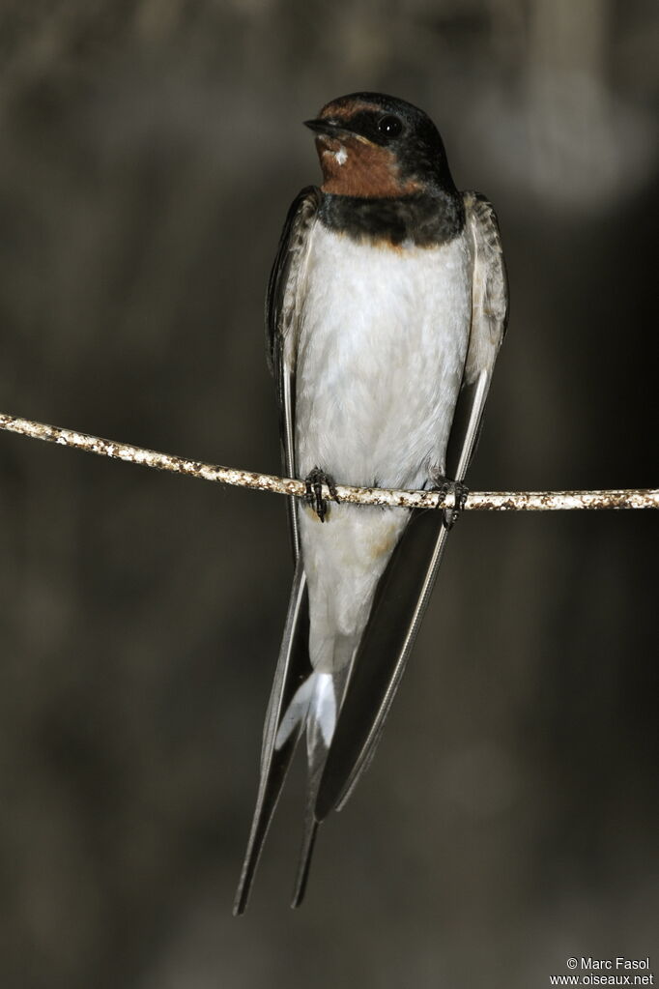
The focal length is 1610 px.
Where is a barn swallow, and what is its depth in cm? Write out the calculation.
Location: (370, 425)
Endpoints: (300, 900), (406, 104)
Size in the image = √((406 - 300)² + (900 - 104)²) = 803 px
Actual size ≈ 17.0 cm
Distance = focal length × actual size / size in the image = 1610 × 17.0 / 803 = 34.1 cm
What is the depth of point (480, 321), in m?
0.35
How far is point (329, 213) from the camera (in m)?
0.33
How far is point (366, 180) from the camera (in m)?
0.33
